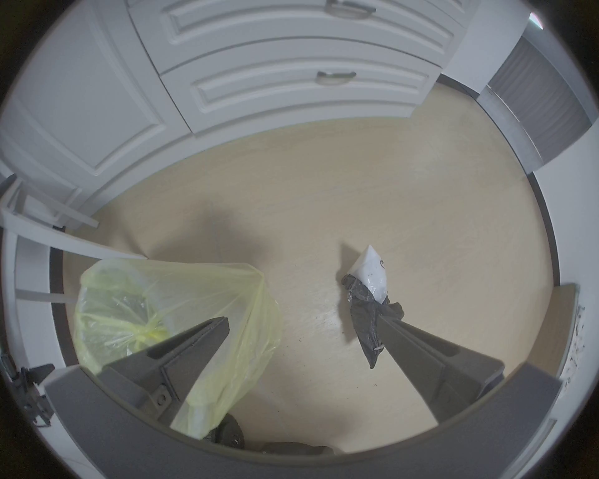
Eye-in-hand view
Has the point at [300, 272] got more than 0.57 m of space between it and the camera? Return JSON.
Answer:
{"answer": false}
is the point at [285, 380] nearer to camera compared to the point at [417, 258]
Return JSON.
Answer:
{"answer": true}
Distance, the point at [285, 380] to the point at [336, 331] (m)? Return JSON.
Answer:
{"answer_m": 0.163}
Could you estimate how far the point at [336, 331] is from the camera (m)? Return JSON.
Answer:
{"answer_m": 0.324}
Is the point at [280, 274] in excess of 0.7 m from the lens? Return JSON.
Answer:
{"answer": false}
Tell me the distance from the camera to the point at [193, 252]. (Unit: m) Return JSON.
Answer:
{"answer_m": 0.354}
